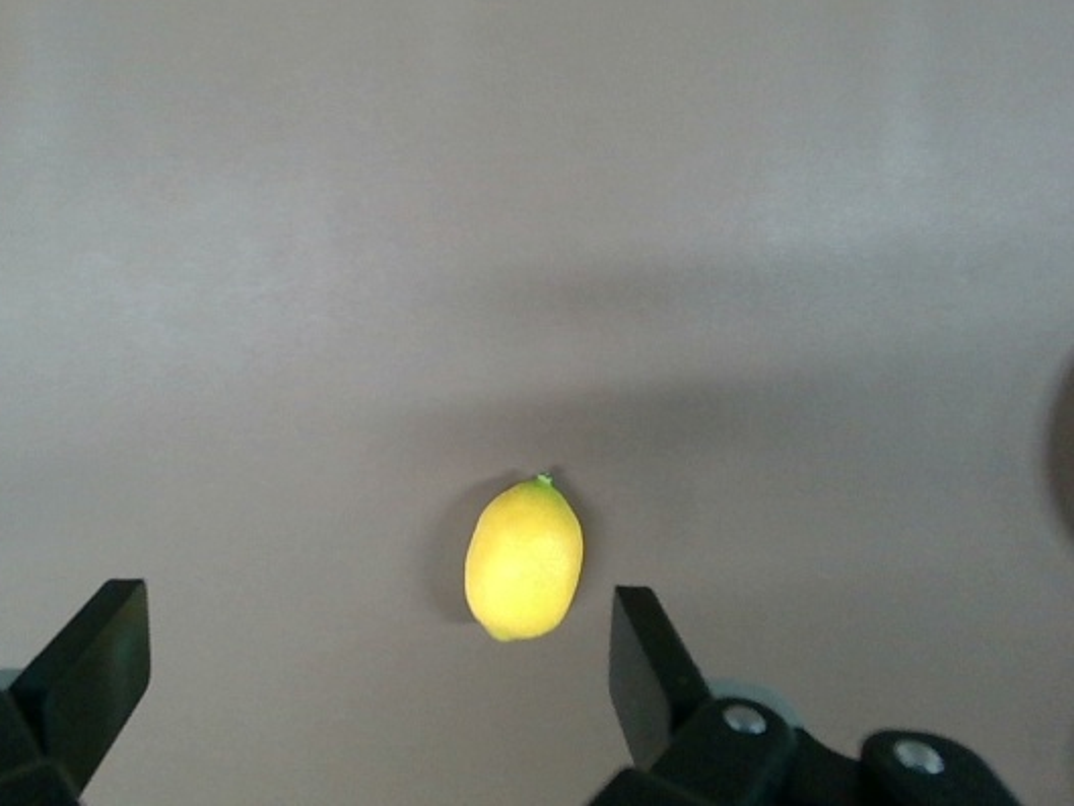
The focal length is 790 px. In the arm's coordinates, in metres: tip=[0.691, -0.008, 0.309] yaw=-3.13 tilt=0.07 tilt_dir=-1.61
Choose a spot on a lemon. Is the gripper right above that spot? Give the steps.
Lemon: at (526, 547)
Going straight down, the gripper lands at: (413, 422)
Offset right in the image ≈ 0.061 m
Offset up in the image ≈ -0.061 m
Image right, in the arm's axes = (cos(yaw), sin(yaw)) = (cos(-3.13), sin(-3.13)) = (-1.000, -0.012)
Image up, in the arm's axes = (-sin(yaw), cos(yaw)) = (0.012, -1.000)
Move = offset right · image right + offset up · image up = 0.061 · (-1.000, -0.012) + (-0.061) · (0.012, -1.000) = (-0.062, 0.060) m
Goal = tip + move = (0.691, -0.008) + (-0.062, 0.060) = (0.629, 0.052) m
Length of the move = √((-0.062)² + 0.060²) = 0.086 m
Lined up (within 0.02 m)? 0.086 ≥ 0.02, so no
